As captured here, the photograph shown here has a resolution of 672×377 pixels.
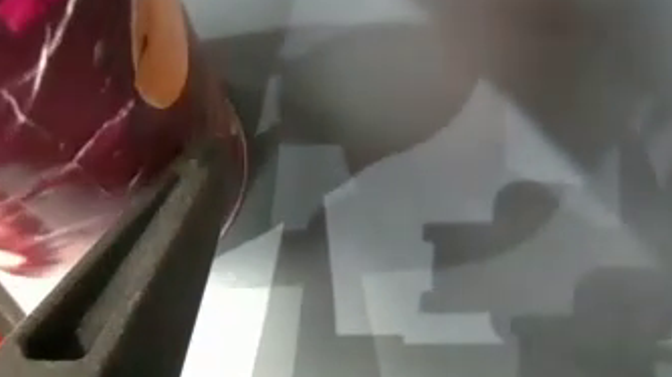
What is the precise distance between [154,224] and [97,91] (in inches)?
0.92

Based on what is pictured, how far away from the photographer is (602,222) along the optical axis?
7.41 inches

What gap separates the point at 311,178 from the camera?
0.626ft

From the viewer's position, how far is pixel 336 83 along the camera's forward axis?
0.661ft

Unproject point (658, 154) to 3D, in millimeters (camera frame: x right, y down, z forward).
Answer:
(102, -11, 196)

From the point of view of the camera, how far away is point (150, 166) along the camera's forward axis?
0.106 m

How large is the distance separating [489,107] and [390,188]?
0.041m

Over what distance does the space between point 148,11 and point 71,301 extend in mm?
38

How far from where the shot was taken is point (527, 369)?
0.174m

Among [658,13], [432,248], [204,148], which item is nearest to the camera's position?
[204,148]

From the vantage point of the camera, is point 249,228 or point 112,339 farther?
point 249,228

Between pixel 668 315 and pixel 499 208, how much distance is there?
0.058 meters

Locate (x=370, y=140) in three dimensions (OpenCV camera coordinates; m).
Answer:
(0.011, -0.014, 0.195)

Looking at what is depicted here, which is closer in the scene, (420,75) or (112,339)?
(112,339)

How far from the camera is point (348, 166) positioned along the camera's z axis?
192 millimetres

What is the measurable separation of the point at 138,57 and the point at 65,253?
39 millimetres

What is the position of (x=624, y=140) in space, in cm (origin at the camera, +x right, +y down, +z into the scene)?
(9.1, -1.5, 19.7)

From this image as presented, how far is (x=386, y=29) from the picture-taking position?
0.683ft

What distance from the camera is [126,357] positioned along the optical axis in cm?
8.3

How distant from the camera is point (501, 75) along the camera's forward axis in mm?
204

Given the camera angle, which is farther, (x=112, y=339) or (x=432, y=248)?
(x=432, y=248)

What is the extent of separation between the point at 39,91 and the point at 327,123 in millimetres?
125

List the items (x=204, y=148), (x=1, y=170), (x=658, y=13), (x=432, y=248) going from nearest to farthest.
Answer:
(x=1, y=170)
(x=204, y=148)
(x=432, y=248)
(x=658, y=13)
